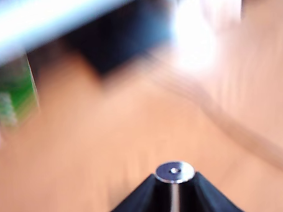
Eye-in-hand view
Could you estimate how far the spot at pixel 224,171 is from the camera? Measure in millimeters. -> It's roughly 334 mm from the lens.
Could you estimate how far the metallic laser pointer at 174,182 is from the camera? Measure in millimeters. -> It's roughly 109 mm from the lens.
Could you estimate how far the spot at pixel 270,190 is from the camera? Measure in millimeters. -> It's roughly 312 mm from the lens.
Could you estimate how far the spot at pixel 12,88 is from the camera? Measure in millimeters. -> It's roughly 445 mm from the lens.
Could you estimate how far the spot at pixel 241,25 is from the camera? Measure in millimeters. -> It's roughly 466 mm from the lens.
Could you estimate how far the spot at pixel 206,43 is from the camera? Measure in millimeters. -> It's roughly 458 mm from the lens.
